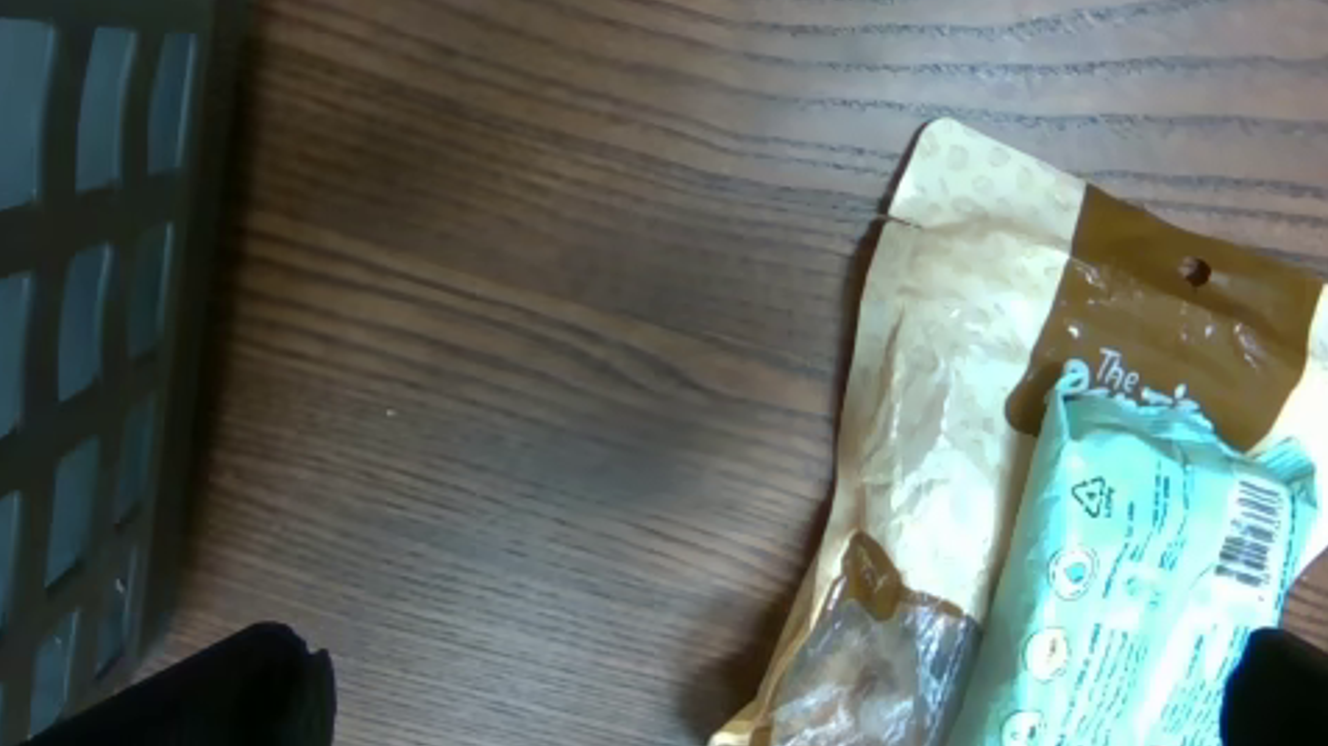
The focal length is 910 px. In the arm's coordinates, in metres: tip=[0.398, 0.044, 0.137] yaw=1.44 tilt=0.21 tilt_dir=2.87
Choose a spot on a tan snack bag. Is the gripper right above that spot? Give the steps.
Tan snack bag: pixel (967, 385)
Going straight down, the gripper lands at: (728, 350)
Error right in the image ≈ 0.056 m
Error up in the image ≈ -0.002 m
Image right, in the arm's axes = (cos(yaw), sin(yaw)) = (cos(1.44), sin(1.44)) = (0.130, 0.991)
Image up, in the arm's axes = (-sin(yaw), cos(yaw)) = (-0.991, 0.130)
Move = error right × image right + error up × image up = 0.056 × (0.130, 0.991) + (-0.002) × (-0.991, 0.130) = (0.009, 0.055) m
Goal = tip + move = (0.398, 0.044) + (0.009, 0.055) = (0.407, 0.099) m
Length of the move = √(0.009² + 0.055²) = 0.056 m
Lined up (within 0.02 m)? 0.056 ≥ 0.02, so no
